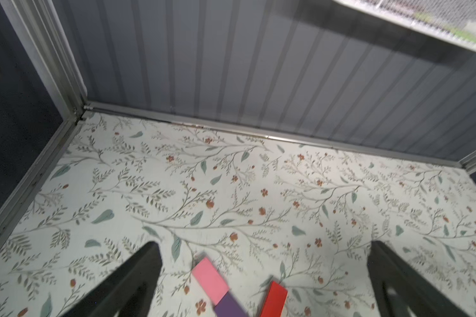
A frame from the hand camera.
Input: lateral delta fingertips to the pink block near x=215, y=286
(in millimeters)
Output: 72 millimeters left
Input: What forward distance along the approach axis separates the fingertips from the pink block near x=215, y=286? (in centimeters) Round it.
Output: 13 centimeters
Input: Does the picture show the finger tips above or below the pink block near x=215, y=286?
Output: above
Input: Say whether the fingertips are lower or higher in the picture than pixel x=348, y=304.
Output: higher
